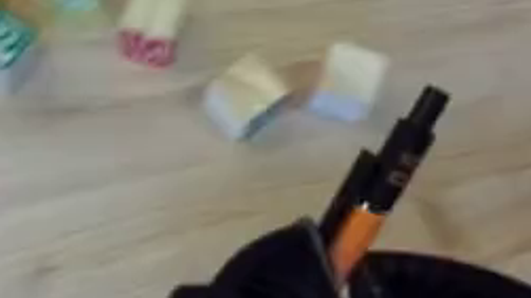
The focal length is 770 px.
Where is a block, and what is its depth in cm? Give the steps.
Location: (157, 3)
Edges: (123, 17), (178, 30)
Apparent span = √((178 − 123)² + (30 − 17)²) = 57 px
Real span ≈ 3.1 cm
Depth = focal length × real span / apparent span = 770 × 3.1 / 57 = 41.9 cm
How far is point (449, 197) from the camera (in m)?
0.424
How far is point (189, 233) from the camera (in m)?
0.411
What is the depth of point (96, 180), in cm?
41.8
